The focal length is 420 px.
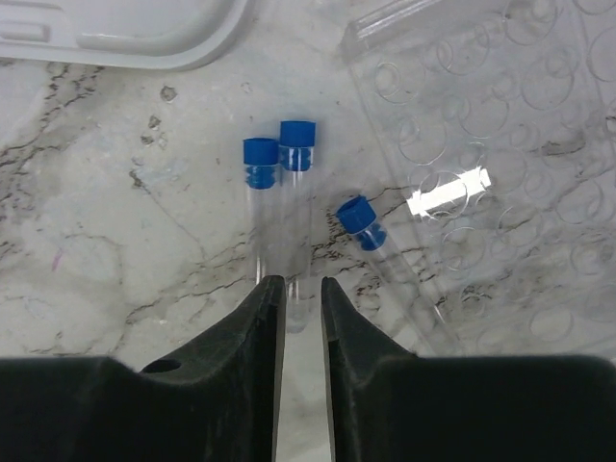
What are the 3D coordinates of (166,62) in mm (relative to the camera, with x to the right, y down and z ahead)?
(-47, -56, 140)

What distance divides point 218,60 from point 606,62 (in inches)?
5.40

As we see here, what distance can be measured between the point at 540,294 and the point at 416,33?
115 millimetres

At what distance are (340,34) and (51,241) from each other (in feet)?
0.46

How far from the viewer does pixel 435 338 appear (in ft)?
0.58

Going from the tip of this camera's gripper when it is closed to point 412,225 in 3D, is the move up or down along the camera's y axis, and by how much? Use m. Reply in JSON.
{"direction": "up", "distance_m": 0.022}

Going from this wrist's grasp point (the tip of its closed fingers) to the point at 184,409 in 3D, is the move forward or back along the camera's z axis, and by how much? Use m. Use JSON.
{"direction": "back", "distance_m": 0.102}

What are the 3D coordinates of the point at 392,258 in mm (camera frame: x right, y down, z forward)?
(34, 11, 168)

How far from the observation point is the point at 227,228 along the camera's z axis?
6.55 inches

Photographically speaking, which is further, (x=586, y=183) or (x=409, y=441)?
(x=586, y=183)

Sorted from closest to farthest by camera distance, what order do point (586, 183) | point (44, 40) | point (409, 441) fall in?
1. point (409, 441)
2. point (44, 40)
3. point (586, 183)

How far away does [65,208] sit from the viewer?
6.54 inches

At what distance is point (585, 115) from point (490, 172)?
0.04 meters

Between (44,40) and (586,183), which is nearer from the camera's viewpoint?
(44,40)

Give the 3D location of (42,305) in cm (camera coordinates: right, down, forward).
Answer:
(-11.3, 3.2, 17.9)

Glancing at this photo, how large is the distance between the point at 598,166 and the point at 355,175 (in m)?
0.09

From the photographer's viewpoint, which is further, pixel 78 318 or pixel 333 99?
pixel 78 318

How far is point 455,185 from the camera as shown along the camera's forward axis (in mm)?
158

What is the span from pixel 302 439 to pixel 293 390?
0.03 meters

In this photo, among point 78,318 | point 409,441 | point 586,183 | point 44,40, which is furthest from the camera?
point 78,318

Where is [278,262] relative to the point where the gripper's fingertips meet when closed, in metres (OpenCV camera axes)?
(-0.010, -0.007, 0.021)

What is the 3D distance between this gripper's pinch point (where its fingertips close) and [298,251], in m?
0.02

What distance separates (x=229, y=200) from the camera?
0.16m

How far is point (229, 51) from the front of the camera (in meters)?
0.15

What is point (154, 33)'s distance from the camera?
13.3cm

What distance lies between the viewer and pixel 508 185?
0.16m

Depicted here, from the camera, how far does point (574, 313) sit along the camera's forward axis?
17.3 centimetres
